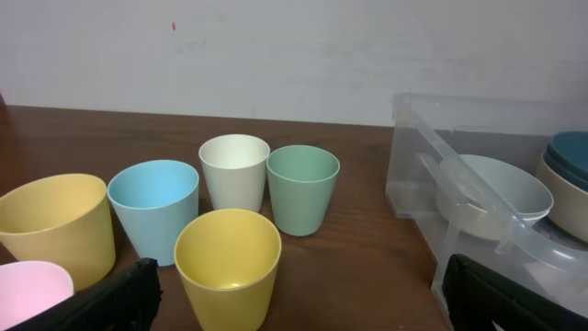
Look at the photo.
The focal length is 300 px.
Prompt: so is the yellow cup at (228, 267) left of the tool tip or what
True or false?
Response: True

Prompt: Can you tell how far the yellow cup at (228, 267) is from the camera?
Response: About 10.5 in

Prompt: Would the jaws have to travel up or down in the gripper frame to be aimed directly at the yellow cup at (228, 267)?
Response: Down

